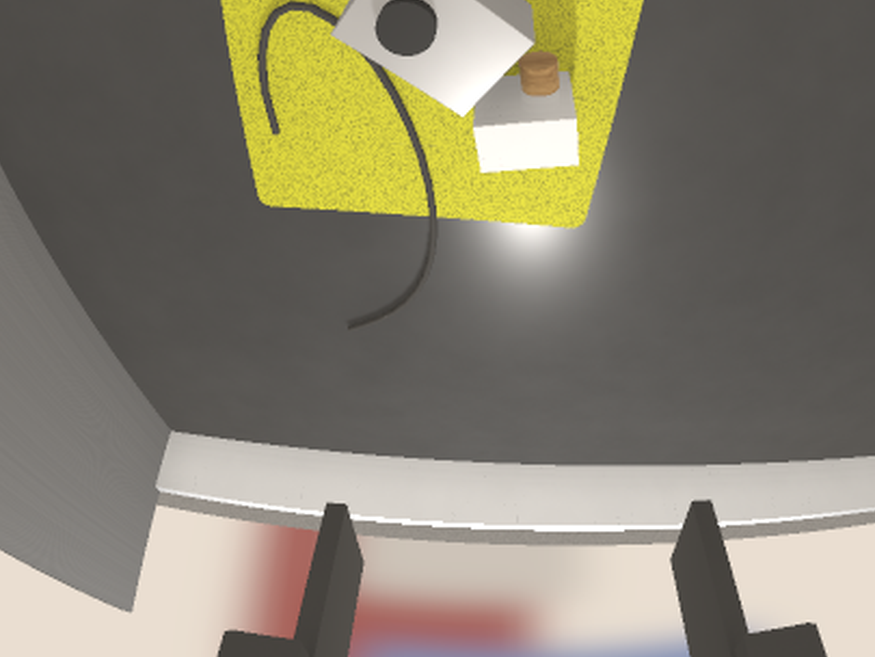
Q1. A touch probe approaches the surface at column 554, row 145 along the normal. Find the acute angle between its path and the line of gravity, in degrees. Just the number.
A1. 0

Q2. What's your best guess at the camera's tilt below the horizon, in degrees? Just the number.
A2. 36

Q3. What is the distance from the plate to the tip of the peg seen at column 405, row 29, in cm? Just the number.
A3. 0.9

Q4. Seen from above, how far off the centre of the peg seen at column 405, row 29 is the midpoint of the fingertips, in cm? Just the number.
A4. 6.1

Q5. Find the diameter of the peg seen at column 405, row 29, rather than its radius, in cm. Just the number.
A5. 3.4

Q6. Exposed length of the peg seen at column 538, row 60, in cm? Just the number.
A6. 2.0

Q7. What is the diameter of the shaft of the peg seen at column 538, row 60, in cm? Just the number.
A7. 2.6

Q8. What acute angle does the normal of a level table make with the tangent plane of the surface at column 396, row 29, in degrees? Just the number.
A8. 90

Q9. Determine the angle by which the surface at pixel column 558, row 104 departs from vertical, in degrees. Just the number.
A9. 1

